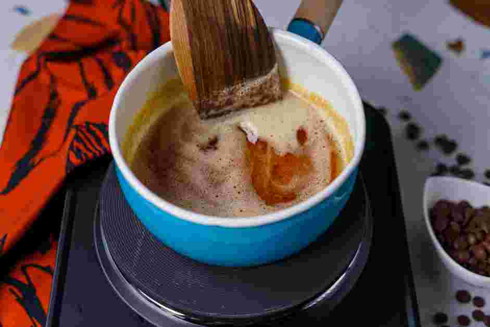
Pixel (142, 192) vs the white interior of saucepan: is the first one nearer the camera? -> Yes
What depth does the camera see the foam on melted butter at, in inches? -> 21.0 in
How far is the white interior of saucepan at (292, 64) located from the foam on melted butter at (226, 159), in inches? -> 2.8 in
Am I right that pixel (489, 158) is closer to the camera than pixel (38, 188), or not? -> No
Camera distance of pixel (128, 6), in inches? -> 27.7 in
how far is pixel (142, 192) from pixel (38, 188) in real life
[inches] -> 6.0 in
